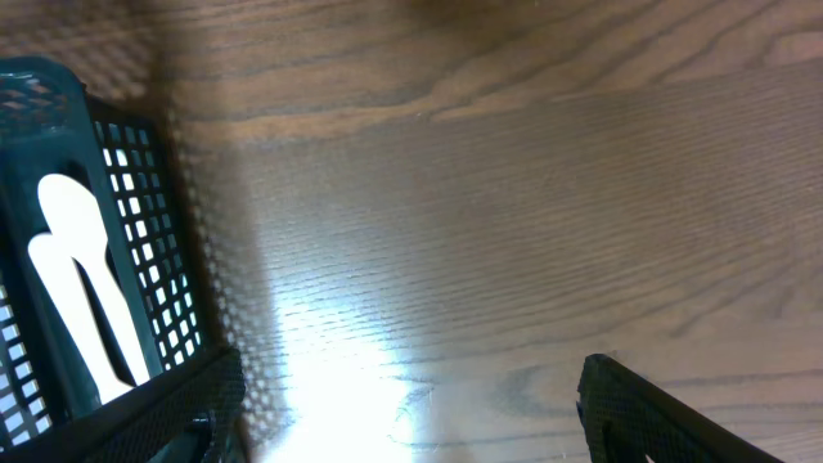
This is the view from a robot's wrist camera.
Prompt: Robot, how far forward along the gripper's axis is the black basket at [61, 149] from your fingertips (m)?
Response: 0.173 metres

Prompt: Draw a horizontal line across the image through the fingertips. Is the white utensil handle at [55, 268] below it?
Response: no

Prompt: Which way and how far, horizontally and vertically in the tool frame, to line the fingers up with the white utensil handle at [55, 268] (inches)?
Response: left: 8.5 inches and down: 2.2 inches

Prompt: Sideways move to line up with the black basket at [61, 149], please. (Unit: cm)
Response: left: 21.0 centimetres

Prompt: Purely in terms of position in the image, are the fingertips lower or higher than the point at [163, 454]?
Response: higher

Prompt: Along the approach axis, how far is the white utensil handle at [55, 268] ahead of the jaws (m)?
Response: 0.147 metres

